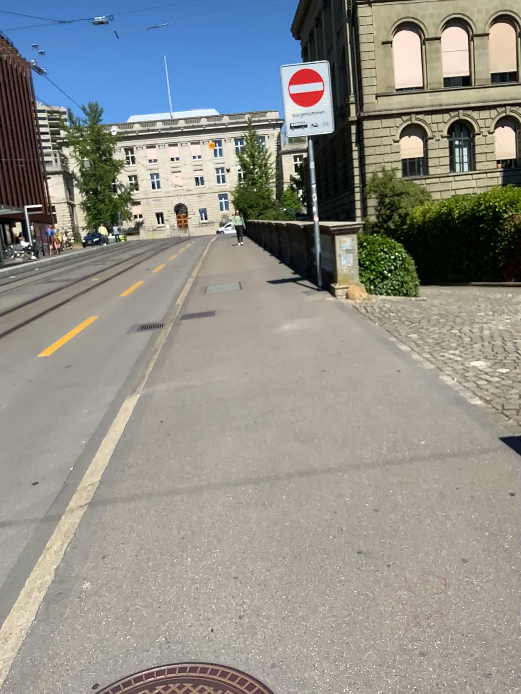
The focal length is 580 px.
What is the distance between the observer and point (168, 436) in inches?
150

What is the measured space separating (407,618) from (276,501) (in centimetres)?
98

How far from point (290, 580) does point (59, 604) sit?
90 cm

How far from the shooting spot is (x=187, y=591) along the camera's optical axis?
2.22 m

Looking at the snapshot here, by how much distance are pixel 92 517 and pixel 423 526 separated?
5.17 ft

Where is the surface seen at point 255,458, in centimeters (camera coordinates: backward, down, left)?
(-333, 65, 4)

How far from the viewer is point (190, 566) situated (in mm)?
2375

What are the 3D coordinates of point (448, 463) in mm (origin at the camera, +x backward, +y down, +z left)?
(-3039, 620, -973)

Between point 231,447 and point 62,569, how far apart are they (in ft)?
4.20

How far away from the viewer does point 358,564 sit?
2256 millimetres

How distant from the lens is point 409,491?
9.10 ft

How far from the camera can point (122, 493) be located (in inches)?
121

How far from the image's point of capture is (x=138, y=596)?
2.23m

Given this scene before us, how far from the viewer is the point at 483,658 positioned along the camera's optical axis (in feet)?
5.73

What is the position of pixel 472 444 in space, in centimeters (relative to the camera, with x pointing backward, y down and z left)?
(-323, 55, -117)

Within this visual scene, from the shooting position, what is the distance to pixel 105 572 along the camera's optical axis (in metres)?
2.41
